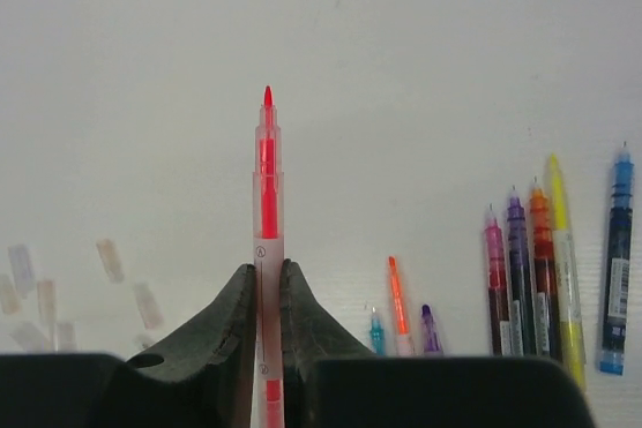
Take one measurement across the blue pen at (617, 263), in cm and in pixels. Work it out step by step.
True size ≈ 12.3 cm
Endpoints: (610, 372), (625, 144)
Size in pixels = √((625 - 610)² + (372 - 144)²) = 228 px
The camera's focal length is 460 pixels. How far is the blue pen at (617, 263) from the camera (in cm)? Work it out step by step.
Depth = focal length × true size / size in pixels = 460 × 12.3 / 228 = 24.8 cm
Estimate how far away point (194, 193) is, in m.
0.333
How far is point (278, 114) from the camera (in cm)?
32.6
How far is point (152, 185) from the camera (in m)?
0.347
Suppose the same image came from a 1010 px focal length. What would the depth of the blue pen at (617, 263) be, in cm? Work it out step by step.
Depth = focal length × true size / size in pixels = 1010 × 12.3 / 228 = 54.5 cm
